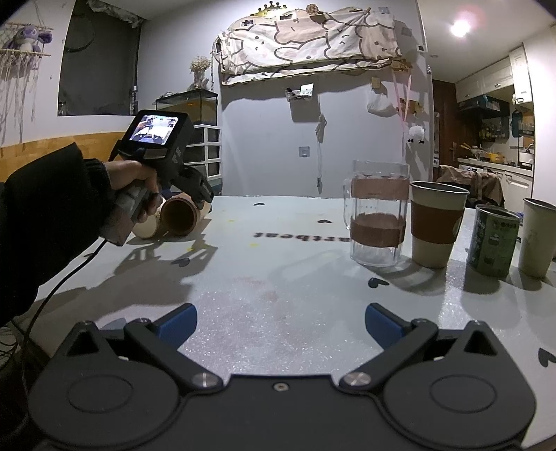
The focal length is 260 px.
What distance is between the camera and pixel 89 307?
215 millimetres

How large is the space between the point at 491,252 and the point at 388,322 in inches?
10.41

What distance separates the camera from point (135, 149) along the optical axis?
10.19 inches

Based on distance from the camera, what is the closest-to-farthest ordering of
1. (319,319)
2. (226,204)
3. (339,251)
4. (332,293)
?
(319,319), (332,293), (339,251), (226,204)

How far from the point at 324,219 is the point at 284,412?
18.83 inches

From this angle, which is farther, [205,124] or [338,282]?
[205,124]

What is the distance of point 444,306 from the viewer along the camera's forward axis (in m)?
0.206

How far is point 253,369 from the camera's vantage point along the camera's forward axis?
156 mm

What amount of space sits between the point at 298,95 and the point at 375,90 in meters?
0.379

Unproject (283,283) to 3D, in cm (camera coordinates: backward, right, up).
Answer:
(-27.4, 0.6, -6.2)

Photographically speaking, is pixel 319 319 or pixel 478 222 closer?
pixel 319 319

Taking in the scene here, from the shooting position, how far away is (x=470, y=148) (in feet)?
7.996

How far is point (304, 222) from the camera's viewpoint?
19.39 inches

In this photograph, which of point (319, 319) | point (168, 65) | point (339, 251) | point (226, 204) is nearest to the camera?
point (319, 319)

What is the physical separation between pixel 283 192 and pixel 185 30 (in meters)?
1.221

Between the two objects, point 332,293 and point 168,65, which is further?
point 168,65

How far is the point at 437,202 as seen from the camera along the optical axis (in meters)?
0.258

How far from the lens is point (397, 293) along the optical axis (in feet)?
0.787

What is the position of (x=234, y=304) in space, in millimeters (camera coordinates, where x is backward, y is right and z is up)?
(-235, -42, -74)

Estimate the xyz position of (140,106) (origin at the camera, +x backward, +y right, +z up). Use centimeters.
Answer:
(-140.7, -90.4, 79.7)

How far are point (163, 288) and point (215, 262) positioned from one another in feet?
0.271

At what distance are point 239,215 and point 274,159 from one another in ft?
2.729

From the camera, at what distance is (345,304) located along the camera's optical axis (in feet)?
0.748
